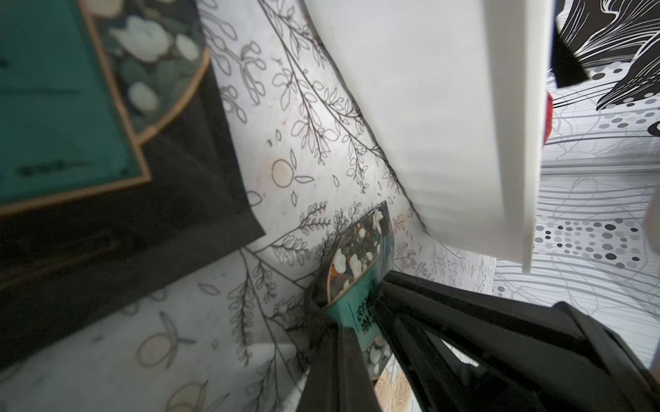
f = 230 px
quick check: the spot at pixel (592,187) or the spot at pixel (434,389) closer to cam?
spot at pixel (434,389)
Is the gap between the camera and the spot at pixel (285,334) smaller than 0.04 m?
nope
please estimate depth for the spot at pixel (409,82)
(Unit: m) Round it.
0.08
camera to the spot at pixel (206,206) longer than camera to the spot at pixel (511,204)?
nope
Tell me the distance from the viewpoint to the spot at pixel (301,141). (Unit: m) Round it.
0.08
How far is the spot at pixel (592,187) from the spot at pixel (285,334)? (Unit: m) Round it.
0.85
